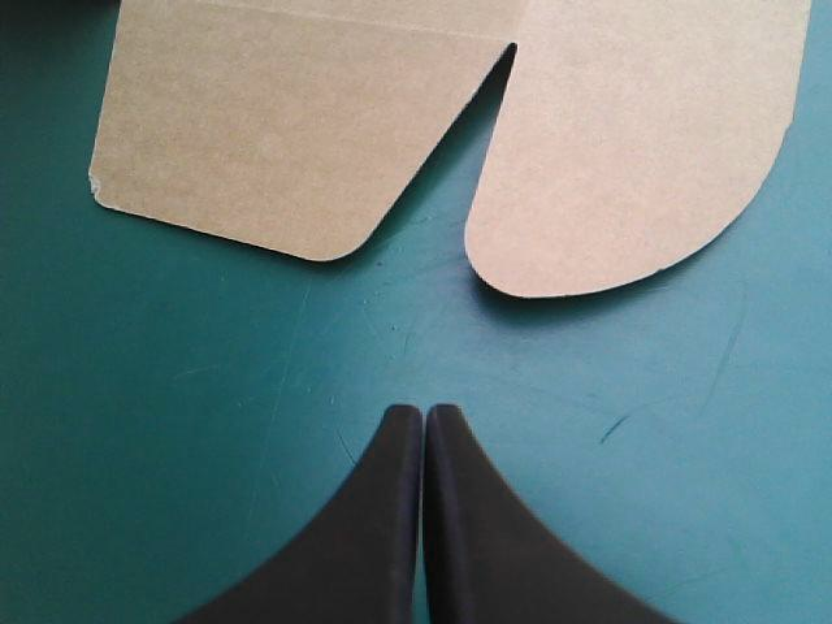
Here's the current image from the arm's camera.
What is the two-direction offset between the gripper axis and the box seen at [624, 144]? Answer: Right by 69 millimetres, up by 40 millimetres.
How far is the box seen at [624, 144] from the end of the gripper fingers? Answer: 140 millimetres.
